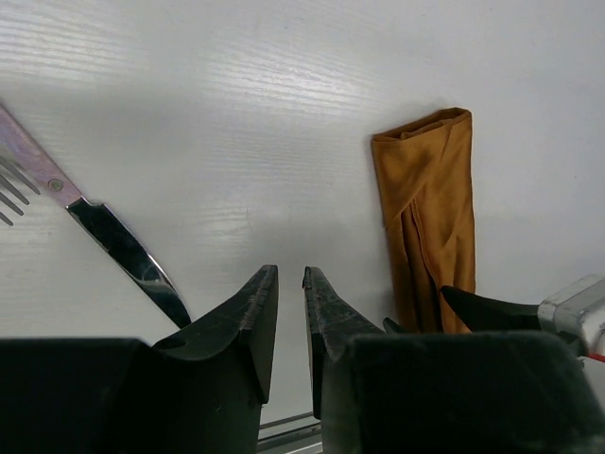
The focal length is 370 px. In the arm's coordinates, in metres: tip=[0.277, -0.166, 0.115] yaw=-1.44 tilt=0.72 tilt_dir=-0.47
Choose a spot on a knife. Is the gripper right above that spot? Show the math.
Knife: at (97, 219)
Going straight down, the gripper lands at: (222, 211)
Gap right in the image ~ -0.072 m
Gap up in the image ~ 0.004 m
Image right, in the arm's axes = (cos(yaw), sin(yaw)) = (cos(-1.44), sin(-1.44)) = (0.130, -0.991)
Image up, in the arm's axes = (-sin(yaw), cos(yaw)) = (0.991, 0.130)
Move = gap right * image right + gap up * image up = -0.072 * (0.130, -0.991) + 0.004 * (0.991, 0.130) = (-0.005, 0.072) m
Target = tip + move = (0.277, -0.166) + (-0.005, 0.072) = (0.272, -0.094) m
Length of the move = sqrt((-0.005)**2 + 0.072**2) = 0.072 m
Lined up (within 0.02 m)? 0.072 >= 0.02, so no
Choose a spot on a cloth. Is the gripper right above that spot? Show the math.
Cloth: at (421, 156)
Going straight down, the gripper lands at: (222, 211)
Gap right in the image ~ 0.144 m
Gap up in the image ~ 0.029 m
Image right, in the arm's axes = (cos(yaw), sin(yaw)) = (cos(-1.44), sin(-1.44)) = (0.130, -0.991)
Image up, in the arm's axes = (-sin(yaw), cos(yaw)) = (0.991, 0.130)
Move = gap right * image right + gap up * image up = 0.144 * (0.130, -0.991) + 0.029 * (0.991, 0.130) = (0.047, -0.139) m
Target = tip + move = (0.277, -0.166) + (0.047, -0.139) = (0.324, -0.305) m
Length of the move = sqrt(0.047**2 + (-0.139)**2) = 0.147 m
Lined up (within 0.02 m)? 0.147 >= 0.02, so no
